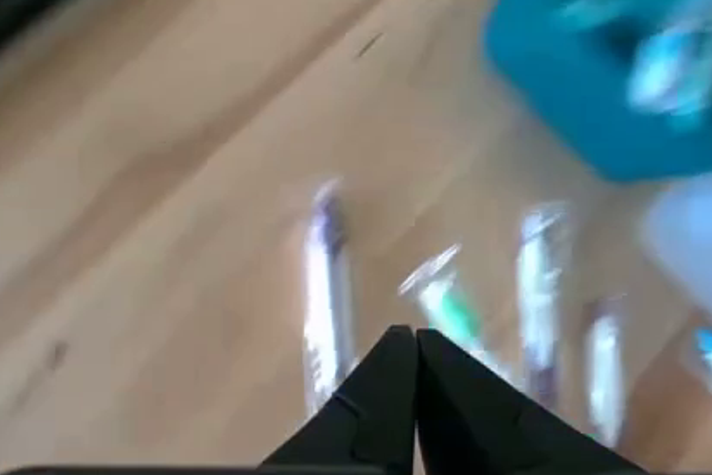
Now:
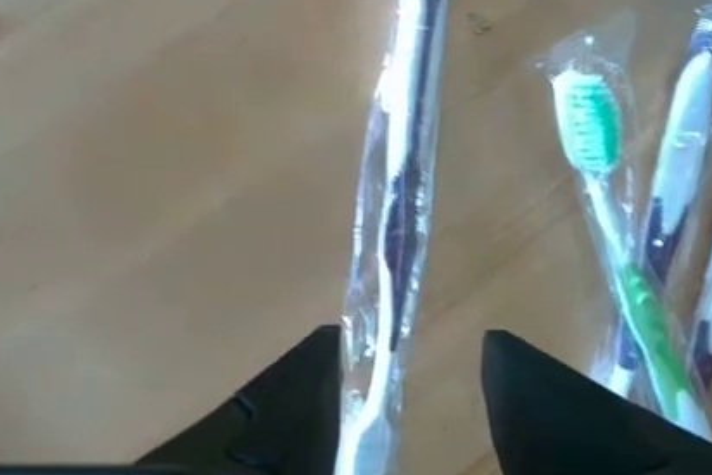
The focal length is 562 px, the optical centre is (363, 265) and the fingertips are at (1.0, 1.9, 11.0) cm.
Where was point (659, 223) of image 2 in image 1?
[534, 364]
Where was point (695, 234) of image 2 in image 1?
[566, 364]
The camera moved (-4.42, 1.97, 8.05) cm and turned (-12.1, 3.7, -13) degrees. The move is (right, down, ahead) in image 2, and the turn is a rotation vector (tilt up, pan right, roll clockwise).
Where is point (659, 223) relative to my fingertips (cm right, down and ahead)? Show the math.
In image 1: (534, 364)
Lens distortion: small
Corrected for the turn = (534, 364) rotated by (12.1, -3.7, 13) degrees = (480, 275)
Parallax in x = 480 - 659 = -179 px
Pixels from centre = 480 - 363 = 117 px
Depth = (focal length * move right - pixels from centre * move ahead) / parallax = (562 * (-4.42) - 117 * 8.05) / (-179) = (-2484.04 - 941.85) / (-179) = -3425.89 / (-179) = 19.1 cm
Right of the camera = (x - centre x) * depth / focal length = (659 - 363) * 19.1 / 562 = 10.1 cm
Down from the camera = (y - centre y) * depth / focal length = (223 - 265) * 19.1 / 562 = -1.4 cm
From the fingertips = (right, down, depth) - fingertips = (10.1, -1.4, 19.1) - (1.0, 1.9, 11.0) = (9.1, -3.3, 8.1) cm
Would the fingertips close on that exact spot? no
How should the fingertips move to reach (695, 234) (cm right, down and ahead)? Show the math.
In image 1: (566, 364)
Lens distortion: small
Corrected for the turn = (566, 364) rotated by (12.1, -3.7, 13) degrees = (509, 282)
Parallax in x = 509 - 695 = -186 px
Pixels from centre = 509 - 363 = 146 px
Depth = (focal length * move right - pixels from centre * move ahead) / parallax = (562 * (-4.42) - 146 * 8.05) / (-186) = (-2484.04 - 1175.3) / (-186) = -3659.34 / (-186) = 19.7 cm
Right of the camera: about 11.8 cm
Down from the camera: about -1.1 cm
From the fingertips = (right, down, depth) - fingertips = (11.8, -1.1, 19.7) - (1.0, 1.9, 11.0) = (10.8, -3.0, 8.7) cm
Would the fingertips close on that exact spot? no
